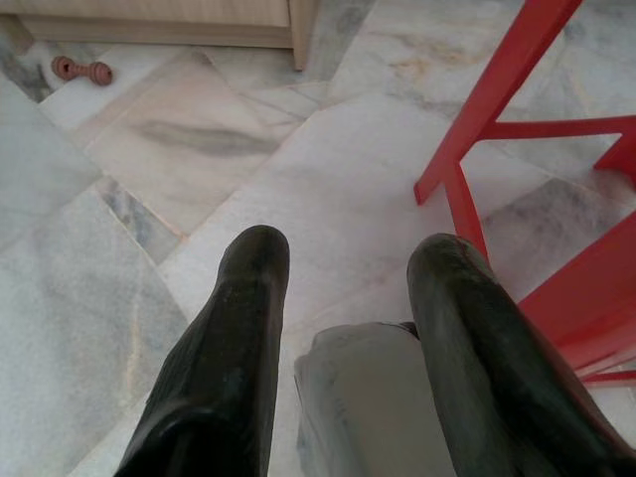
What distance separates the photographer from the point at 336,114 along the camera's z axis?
27.60 inches

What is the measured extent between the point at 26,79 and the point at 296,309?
698mm

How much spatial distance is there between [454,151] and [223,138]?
1.276 feet

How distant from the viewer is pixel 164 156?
0.671 m

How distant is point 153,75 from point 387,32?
46.5cm

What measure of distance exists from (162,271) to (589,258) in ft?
1.695

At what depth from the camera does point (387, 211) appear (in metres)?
0.614

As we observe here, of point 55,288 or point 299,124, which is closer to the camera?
point 55,288

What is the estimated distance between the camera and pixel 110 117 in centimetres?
71.5

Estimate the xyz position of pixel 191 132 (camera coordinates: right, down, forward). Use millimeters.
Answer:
(-223, -182, 694)

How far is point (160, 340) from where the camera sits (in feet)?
1.762

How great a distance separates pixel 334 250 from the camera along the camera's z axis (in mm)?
586

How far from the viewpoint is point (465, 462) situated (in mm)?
71

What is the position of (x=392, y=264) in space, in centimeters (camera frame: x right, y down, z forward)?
(10.3, 3.9, 57.6)

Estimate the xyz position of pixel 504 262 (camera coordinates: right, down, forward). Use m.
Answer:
(0.261, 0.036, 0.568)

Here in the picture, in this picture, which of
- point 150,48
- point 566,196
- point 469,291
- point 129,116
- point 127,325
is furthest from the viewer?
point 150,48

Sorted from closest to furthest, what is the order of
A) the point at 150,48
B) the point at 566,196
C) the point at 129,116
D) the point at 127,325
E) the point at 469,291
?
1. the point at 469,291
2. the point at 127,325
3. the point at 566,196
4. the point at 129,116
5. the point at 150,48

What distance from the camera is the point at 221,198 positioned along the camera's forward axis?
0.632 metres

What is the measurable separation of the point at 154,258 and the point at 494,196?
20.50 inches

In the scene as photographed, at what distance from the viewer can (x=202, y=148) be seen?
2.221 ft

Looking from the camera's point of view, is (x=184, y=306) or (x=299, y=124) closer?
(x=184, y=306)

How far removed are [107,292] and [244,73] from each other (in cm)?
46.1
